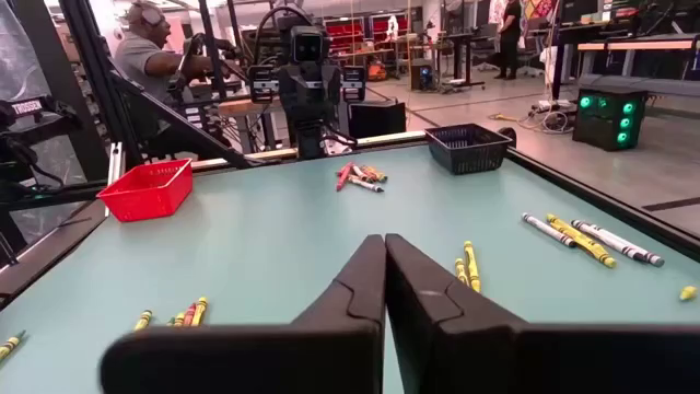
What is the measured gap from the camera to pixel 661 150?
114.58 inches

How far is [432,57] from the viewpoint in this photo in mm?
4930

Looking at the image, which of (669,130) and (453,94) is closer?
(669,130)

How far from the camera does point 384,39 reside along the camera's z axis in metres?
4.630

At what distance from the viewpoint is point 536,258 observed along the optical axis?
0.380 meters

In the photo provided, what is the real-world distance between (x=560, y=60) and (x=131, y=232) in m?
4.424

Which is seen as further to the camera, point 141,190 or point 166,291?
point 141,190

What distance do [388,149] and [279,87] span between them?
0.340m

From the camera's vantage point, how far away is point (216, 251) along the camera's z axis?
1.537 ft

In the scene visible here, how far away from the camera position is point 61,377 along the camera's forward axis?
11.72 inches

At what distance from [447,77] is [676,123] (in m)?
2.735

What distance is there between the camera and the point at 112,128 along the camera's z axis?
0.668 m

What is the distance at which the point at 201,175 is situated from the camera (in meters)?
0.783

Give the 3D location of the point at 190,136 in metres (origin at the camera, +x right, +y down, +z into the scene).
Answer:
(-0.315, -0.121, 0.705)

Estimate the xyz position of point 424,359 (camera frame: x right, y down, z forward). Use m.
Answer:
(0.014, 0.031, 0.068)

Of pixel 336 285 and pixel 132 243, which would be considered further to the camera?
pixel 132 243

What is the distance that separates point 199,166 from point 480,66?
5.543 m
